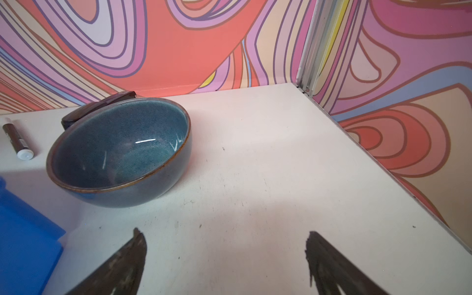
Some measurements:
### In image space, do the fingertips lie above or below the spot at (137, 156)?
In the picture, the fingertips are below the spot at (137, 156).

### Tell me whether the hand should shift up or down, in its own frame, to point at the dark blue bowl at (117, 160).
Move down.

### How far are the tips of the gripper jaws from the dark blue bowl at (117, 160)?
Around 20.5 centimeters, I'd say.

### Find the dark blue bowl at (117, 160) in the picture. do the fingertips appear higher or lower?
The fingertips are lower in the picture.

